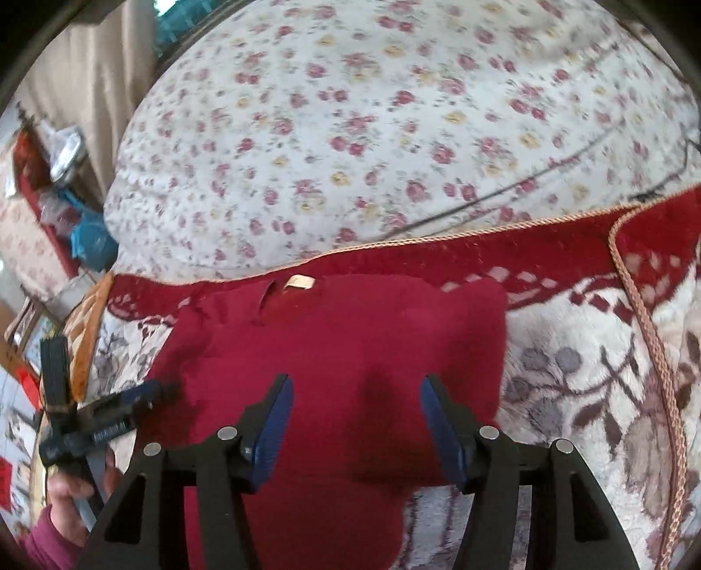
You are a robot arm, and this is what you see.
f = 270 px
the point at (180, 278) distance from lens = 54.0 cm.
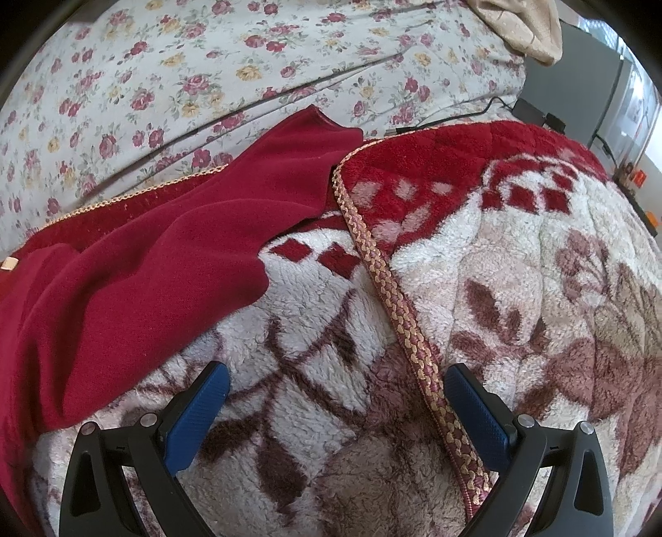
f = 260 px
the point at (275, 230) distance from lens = 16.0 cm.
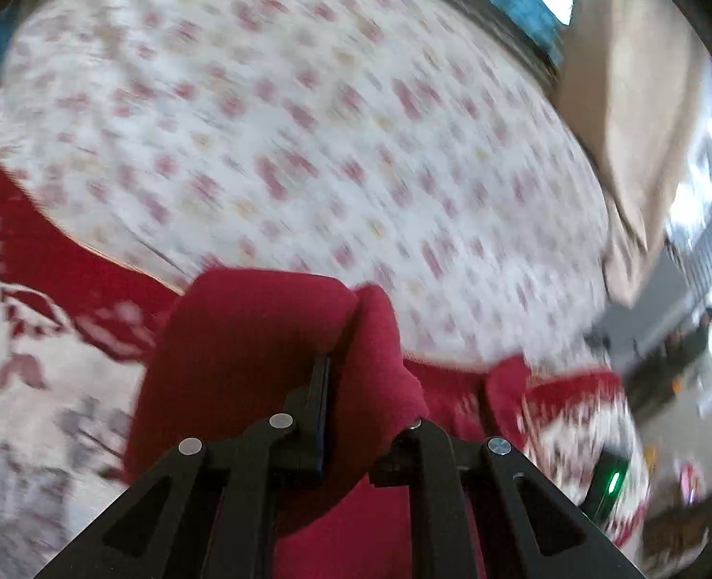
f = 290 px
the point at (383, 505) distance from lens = 22.6 cm.
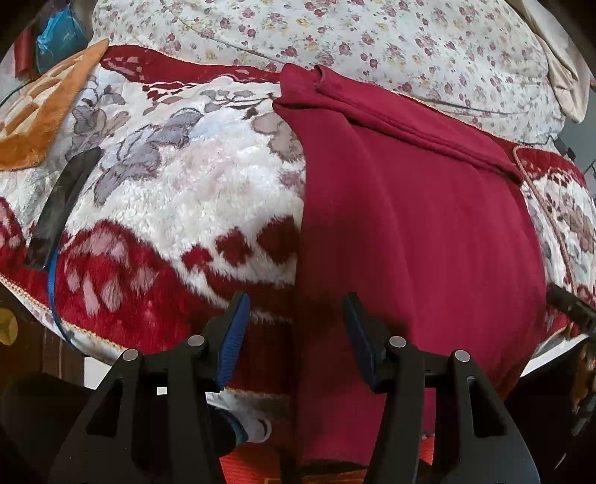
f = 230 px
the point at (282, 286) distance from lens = 14.3 cm.
